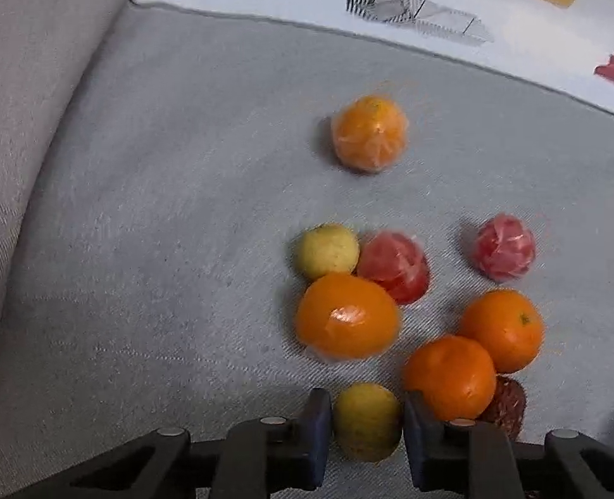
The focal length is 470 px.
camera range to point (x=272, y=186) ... 233 mm
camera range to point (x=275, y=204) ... 228 mm
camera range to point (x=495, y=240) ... 212 mm
